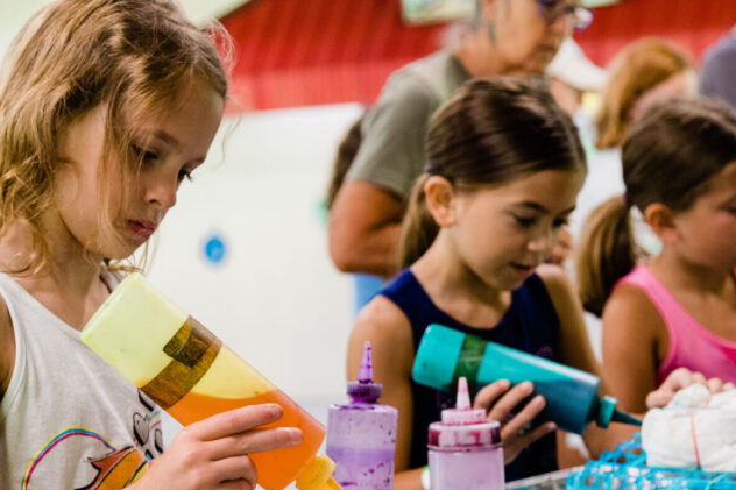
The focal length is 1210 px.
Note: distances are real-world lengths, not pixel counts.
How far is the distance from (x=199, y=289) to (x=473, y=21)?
860 cm

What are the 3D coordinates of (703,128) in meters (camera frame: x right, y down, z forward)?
(0.57, -0.20, 2.06)

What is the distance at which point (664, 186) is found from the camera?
2.08 metres

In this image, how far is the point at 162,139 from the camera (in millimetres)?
1099

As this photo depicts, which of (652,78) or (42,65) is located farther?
(652,78)

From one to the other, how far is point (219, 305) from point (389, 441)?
979 centimetres

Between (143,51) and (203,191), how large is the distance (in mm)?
9624

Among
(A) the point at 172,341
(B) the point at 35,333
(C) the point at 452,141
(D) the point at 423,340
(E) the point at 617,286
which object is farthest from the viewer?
(E) the point at 617,286

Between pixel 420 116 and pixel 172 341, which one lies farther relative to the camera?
pixel 420 116

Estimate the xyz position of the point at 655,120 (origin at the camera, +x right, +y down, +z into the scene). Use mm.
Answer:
(508, -220, 2139)

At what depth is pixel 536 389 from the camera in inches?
51.8

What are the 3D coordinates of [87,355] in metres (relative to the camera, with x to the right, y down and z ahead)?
(-0.26, 0.10, 1.14)

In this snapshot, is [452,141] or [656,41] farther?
[656,41]

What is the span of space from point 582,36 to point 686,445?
22.9ft

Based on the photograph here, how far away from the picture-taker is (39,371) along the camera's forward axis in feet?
3.55

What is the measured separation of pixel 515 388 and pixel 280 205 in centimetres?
916

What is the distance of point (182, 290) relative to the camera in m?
10.9

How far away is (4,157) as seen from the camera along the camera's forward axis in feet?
3.70

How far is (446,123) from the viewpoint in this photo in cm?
173

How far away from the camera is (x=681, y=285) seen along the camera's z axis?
2093 mm

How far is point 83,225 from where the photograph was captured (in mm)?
1131

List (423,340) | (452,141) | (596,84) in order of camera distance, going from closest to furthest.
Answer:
1. (423,340)
2. (452,141)
3. (596,84)

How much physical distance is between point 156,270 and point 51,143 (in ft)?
33.1
